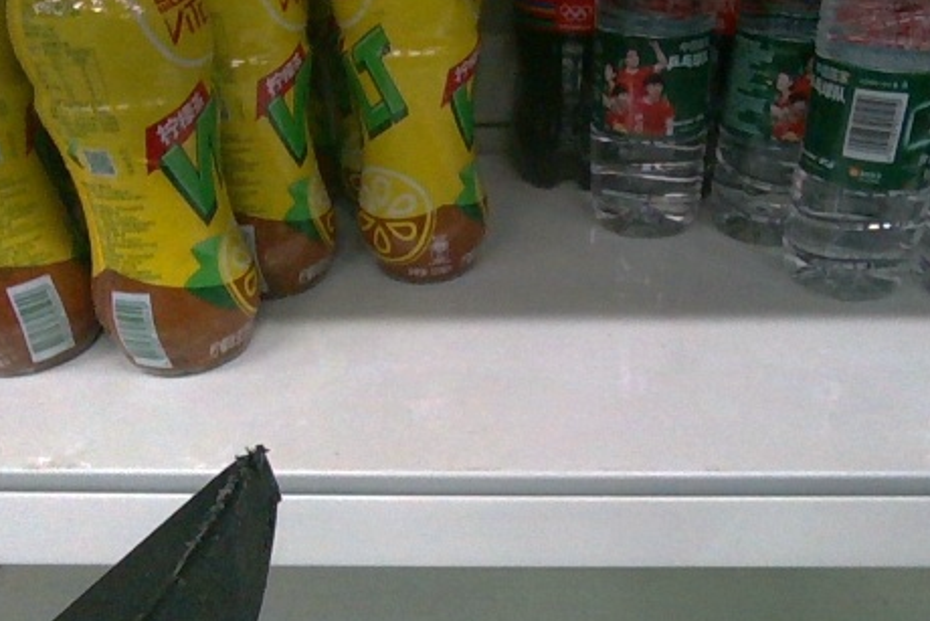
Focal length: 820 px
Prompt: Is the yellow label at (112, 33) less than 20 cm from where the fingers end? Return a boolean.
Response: False

